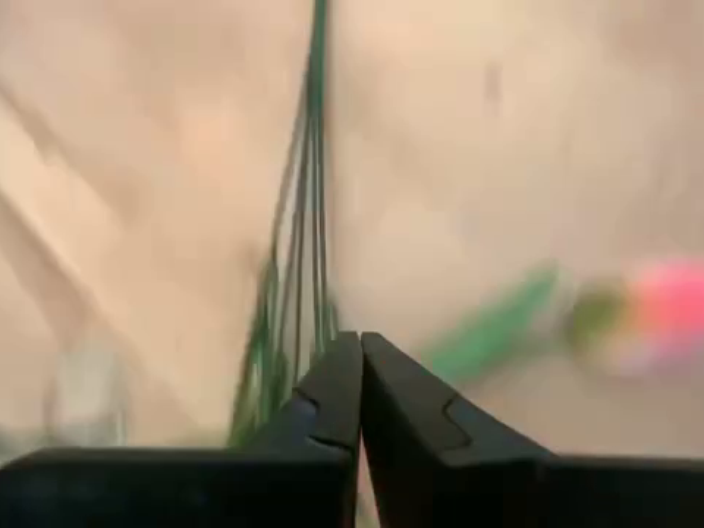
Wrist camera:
<question>The point at column 486, row 112 is how far from the camera?</question>
<answer>The camera depth at the point at column 486, row 112 is 0.208 m.</answer>
<question>Check whether the distance from the camera to the point at column 581, row 355 is below 0.08 m. Reply YES or NO.</question>
<answer>NO.</answer>
<question>What is the distance between the camera and the point at column 398, row 30?</question>
<answer>The point at column 398, row 30 has a depth from the camera of 0.226 m.</answer>
